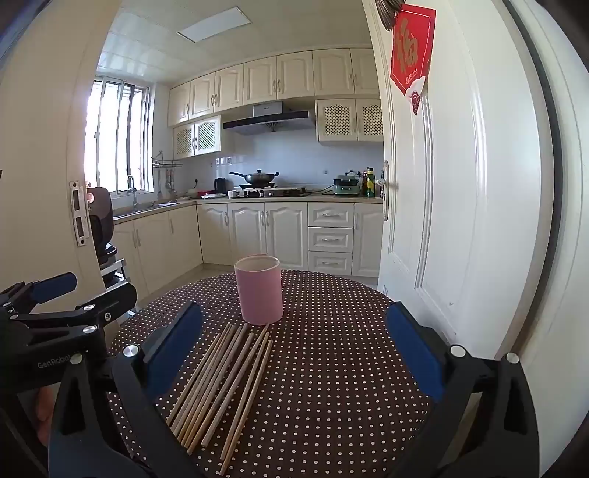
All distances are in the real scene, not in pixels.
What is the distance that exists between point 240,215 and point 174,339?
2.04 meters

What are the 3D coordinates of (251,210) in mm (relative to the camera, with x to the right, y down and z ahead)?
(-381, -266, 2017)

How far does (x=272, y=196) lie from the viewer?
200.2 centimetres

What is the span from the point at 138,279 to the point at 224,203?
1060 millimetres

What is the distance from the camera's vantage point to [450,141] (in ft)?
1.15

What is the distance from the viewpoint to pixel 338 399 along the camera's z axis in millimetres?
220

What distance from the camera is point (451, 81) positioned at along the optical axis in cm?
27.7

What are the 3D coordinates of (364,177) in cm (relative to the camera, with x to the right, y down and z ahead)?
(67.3, -59.7, 205.3)

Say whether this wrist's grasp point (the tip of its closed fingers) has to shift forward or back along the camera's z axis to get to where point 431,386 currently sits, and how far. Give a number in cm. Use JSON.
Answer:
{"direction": "back", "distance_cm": 6.7}

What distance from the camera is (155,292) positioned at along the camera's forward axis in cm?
163.5

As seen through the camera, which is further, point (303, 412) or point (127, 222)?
point (127, 222)

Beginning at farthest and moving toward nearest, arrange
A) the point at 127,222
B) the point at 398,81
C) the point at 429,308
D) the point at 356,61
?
the point at 356,61, the point at 127,222, the point at 398,81, the point at 429,308

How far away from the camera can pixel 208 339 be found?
0.33 metres

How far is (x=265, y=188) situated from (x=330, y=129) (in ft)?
2.75

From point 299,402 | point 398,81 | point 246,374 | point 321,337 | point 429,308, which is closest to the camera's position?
point 299,402

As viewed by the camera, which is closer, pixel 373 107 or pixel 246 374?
pixel 246 374

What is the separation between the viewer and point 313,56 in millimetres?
1600

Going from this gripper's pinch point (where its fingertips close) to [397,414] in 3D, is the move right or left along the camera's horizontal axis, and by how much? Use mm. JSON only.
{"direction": "right", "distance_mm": 115}

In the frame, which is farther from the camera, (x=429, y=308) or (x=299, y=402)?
(x=429, y=308)

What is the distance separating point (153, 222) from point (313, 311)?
1713 mm

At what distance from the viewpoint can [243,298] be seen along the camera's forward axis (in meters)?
0.36

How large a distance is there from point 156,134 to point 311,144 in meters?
1.77

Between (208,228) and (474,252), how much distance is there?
2.23 metres

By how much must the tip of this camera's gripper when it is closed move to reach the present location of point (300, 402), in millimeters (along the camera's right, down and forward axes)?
(6, 157, 91)

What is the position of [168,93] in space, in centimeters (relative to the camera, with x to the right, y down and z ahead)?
(-154.1, -180.5, 204.4)

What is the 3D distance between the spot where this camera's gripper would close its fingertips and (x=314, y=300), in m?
0.34

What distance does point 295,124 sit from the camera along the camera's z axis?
1.96 m
